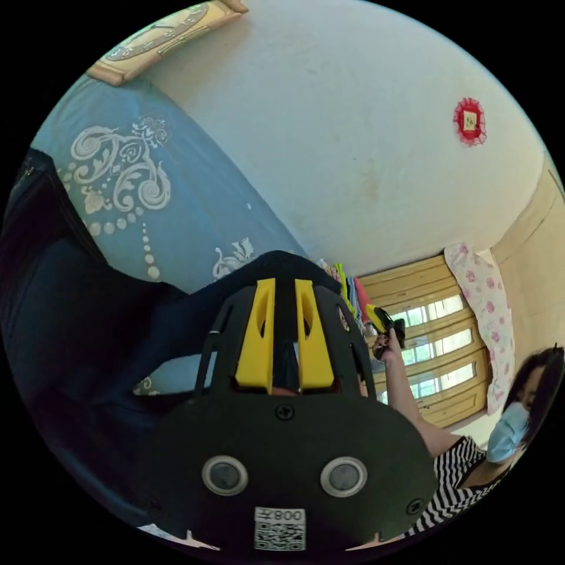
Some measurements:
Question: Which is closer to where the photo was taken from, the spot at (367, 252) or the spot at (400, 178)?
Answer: The spot at (400, 178).

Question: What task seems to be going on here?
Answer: Probably handling dark clothing or fabric

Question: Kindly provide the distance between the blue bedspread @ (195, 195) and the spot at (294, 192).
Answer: 42.3 cm.

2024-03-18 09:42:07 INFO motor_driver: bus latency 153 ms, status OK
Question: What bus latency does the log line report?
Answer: 153 ms

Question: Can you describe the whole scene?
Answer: A fisheye view shows a room with pale walls, a blue cloth with white scroll patterns, and a wooden-framed window with a flowered curtain. A black gripper with yellow fingers is in front, near some dark fabric. At the lower right, a person in a striped top and a face mask is reaching out with another black and yellow device.

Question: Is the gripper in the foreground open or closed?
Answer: At least partly open

